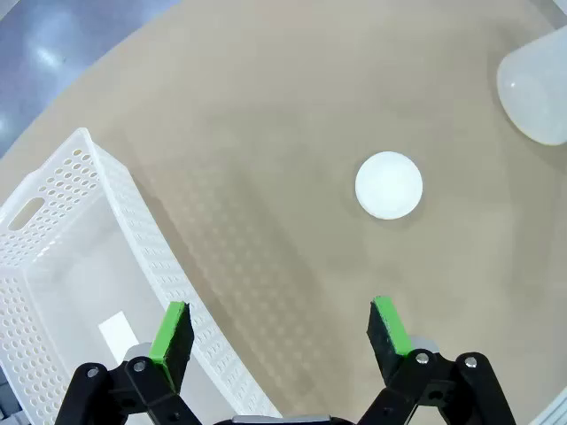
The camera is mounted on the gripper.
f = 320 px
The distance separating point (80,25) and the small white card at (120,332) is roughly 73.3 in.
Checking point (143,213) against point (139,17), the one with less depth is point (143,213).
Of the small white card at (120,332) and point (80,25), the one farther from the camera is point (80,25).
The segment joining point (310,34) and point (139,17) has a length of 57.1 in.
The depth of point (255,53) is 11.0 in.
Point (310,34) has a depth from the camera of 10.9 in.
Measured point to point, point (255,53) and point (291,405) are 12.6 in apart.
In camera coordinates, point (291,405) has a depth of 9.3 in.
